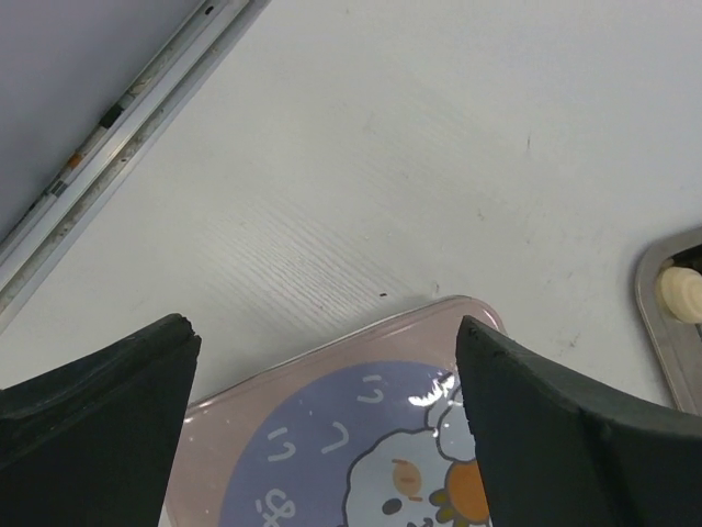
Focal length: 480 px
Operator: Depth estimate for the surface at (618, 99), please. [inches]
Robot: 13
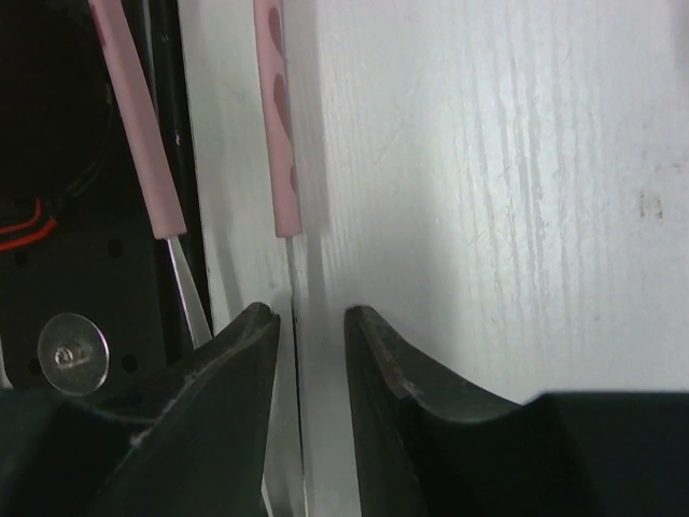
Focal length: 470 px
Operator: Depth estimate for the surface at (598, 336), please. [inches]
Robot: 5
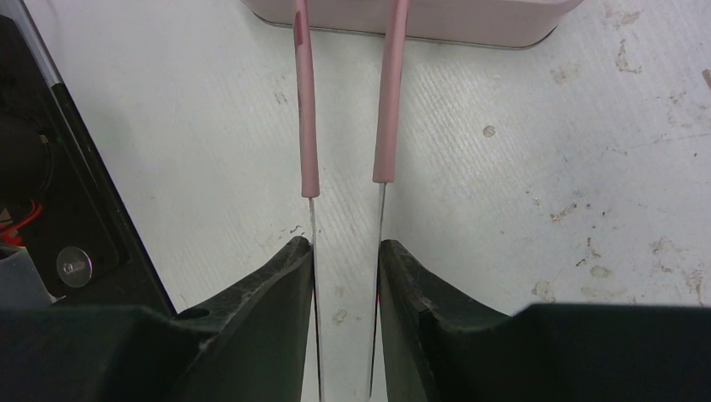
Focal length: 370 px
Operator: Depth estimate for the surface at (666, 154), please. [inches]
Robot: 8
